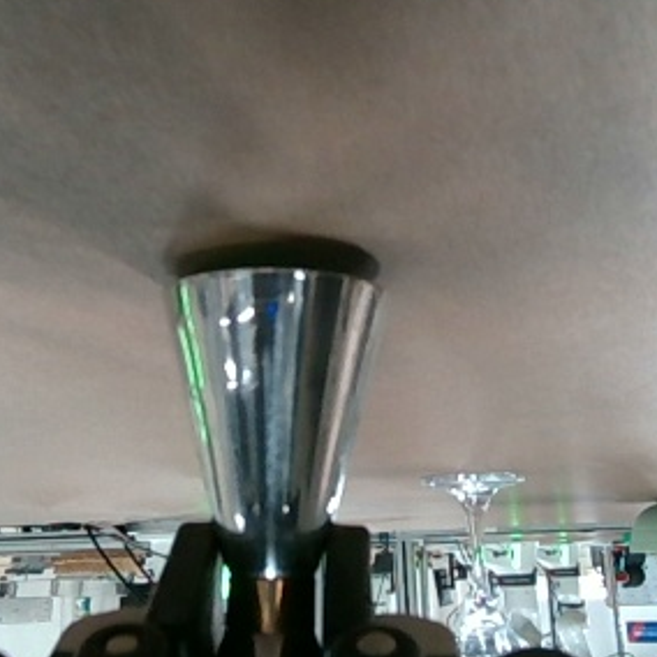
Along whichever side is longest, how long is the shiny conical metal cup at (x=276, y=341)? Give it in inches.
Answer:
1.9 in
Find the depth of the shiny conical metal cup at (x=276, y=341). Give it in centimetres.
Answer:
13.7 cm
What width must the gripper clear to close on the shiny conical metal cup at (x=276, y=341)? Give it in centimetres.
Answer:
2.6 cm
